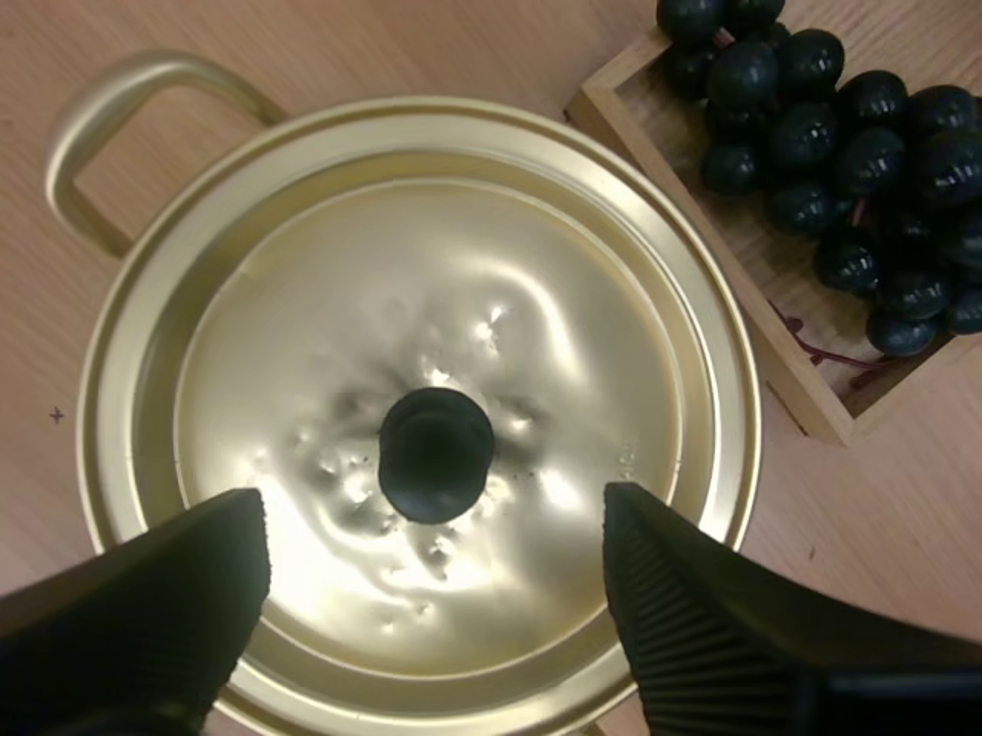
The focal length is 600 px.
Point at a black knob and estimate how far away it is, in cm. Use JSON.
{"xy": [436, 456], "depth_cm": 12.5}
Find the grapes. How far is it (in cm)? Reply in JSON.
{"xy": [829, 123], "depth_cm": 18.0}
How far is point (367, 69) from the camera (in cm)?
21.4
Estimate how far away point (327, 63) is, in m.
0.212
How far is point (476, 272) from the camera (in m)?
0.152
